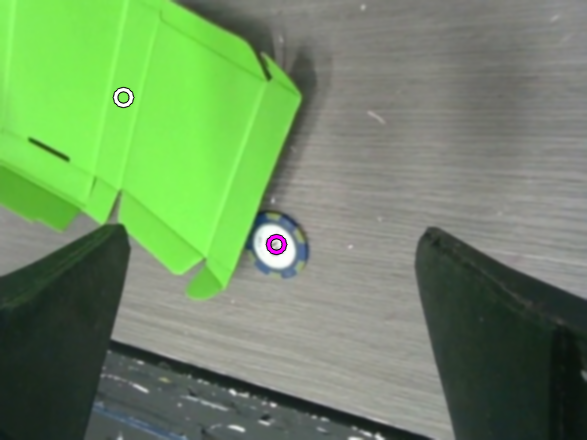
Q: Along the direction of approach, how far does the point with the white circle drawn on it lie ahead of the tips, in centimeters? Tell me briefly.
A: 15.9 centimeters ahead.
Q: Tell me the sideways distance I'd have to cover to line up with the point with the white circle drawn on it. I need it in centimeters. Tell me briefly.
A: Around 9.1 centimeters left.
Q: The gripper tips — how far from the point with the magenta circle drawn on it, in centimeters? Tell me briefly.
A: The gap is 14.5 centimeters.
